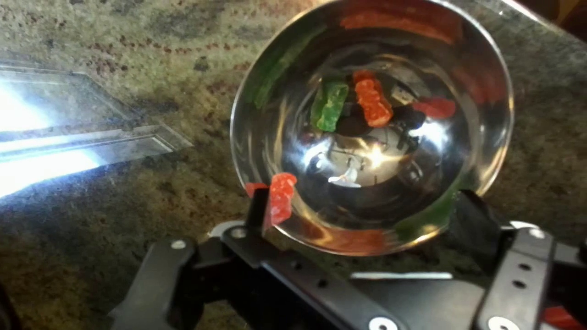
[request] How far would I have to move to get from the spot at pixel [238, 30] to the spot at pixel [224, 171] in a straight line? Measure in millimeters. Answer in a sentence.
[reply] The spot at pixel [224, 171] lies at a distance from the spot at pixel [238, 30] of about 95 mm.
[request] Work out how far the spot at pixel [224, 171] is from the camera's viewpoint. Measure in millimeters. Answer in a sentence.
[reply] From the viewpoint of this photo, the spot at pixel [224, 171] is 238 mm away.
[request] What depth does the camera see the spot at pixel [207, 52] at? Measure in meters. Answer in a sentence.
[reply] The spot at pixel [207, 52] lies at roughly 0.225 m from the camera.
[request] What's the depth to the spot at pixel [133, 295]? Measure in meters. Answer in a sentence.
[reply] The camera is separated from the spot at pixel [133, 295] by 0.086 m.
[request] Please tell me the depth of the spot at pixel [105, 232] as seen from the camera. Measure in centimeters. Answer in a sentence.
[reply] The range from the camera to the spot at pixel [105, 232] is 27.4 cm.
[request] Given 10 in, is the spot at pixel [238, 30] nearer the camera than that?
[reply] yes
